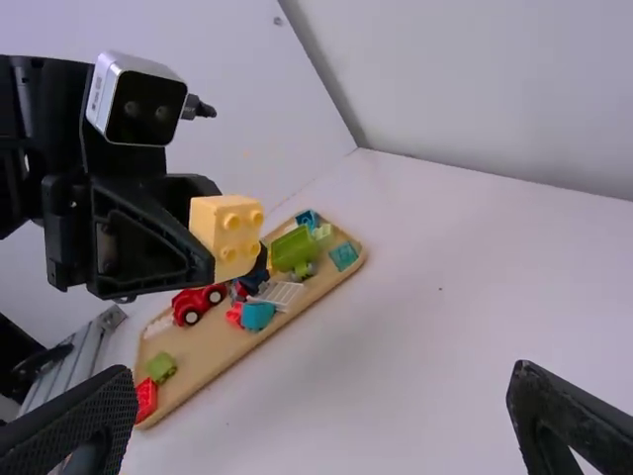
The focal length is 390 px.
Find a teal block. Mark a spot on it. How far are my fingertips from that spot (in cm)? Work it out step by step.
Where the fingertips would meet: pixel (320, 384), depth: about 9.5 cm
Teal block: pixel (343, 256), depth: about 52.1 cm
Forward = object depth - fingertip depth = 52.1 - 9.5 = 42.6 cm
Right of the fingertips: about 3.4 cm
Down from the fingertips: about -1.5 cm
Straight-line distance = sqrt(forward^2 + right^2 + down^2) = sqrt(42.6^2 + 3.4^2 + (-1.5)^2) = 42.8 cm
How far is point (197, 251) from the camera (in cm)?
18.2
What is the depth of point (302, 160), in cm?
85.8
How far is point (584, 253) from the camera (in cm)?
34.6
